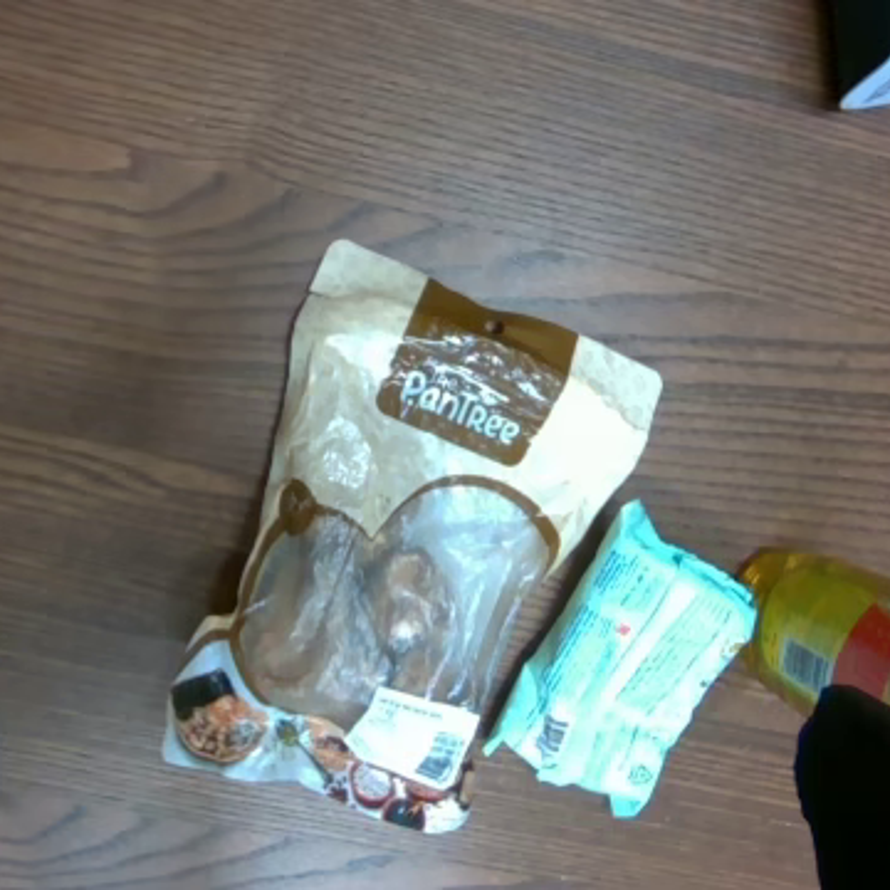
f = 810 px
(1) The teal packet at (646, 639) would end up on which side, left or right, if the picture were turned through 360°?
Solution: Right
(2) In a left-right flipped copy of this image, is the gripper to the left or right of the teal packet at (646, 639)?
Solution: Right
